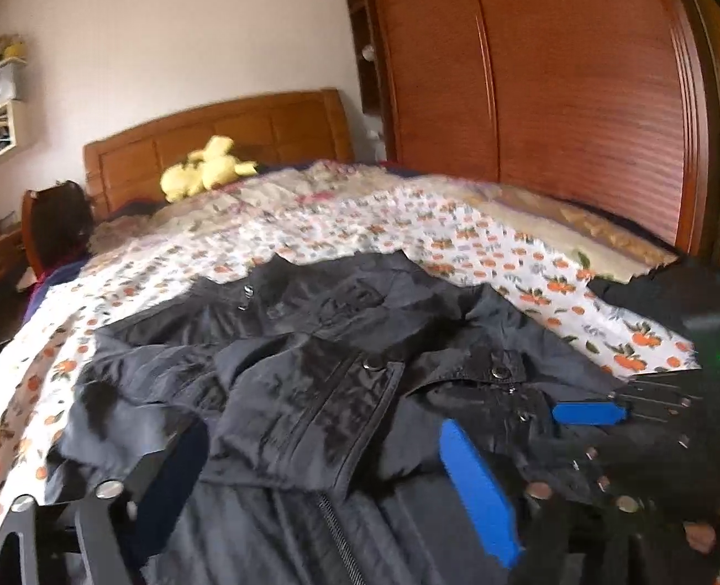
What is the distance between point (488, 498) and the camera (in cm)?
7.4

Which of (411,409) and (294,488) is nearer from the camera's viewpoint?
(294,488)

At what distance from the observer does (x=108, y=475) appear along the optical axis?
0.198 metres

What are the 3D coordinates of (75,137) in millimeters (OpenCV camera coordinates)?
(-1507, -925, 1230)

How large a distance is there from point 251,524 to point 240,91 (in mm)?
1991

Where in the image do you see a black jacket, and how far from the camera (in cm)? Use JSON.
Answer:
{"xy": [300, 389], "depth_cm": 24.7}

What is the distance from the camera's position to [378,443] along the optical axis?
215 millimetres

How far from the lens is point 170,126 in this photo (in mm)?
1433

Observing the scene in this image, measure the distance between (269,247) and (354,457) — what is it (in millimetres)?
589

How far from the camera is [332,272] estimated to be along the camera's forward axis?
1.720ft

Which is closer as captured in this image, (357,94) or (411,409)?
(411,409)

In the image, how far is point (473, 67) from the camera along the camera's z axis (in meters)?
0.967

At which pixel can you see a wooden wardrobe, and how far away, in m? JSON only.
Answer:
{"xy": [548, 96], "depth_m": 0.747}

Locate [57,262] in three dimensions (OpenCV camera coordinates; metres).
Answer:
(-1.116, -0.155, 0.890)

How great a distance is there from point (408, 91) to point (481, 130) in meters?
0.512

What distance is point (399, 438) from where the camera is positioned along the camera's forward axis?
219mm

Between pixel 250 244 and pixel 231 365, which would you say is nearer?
pixel 231 365

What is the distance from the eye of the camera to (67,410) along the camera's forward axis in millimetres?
278

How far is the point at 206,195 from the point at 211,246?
706 mm
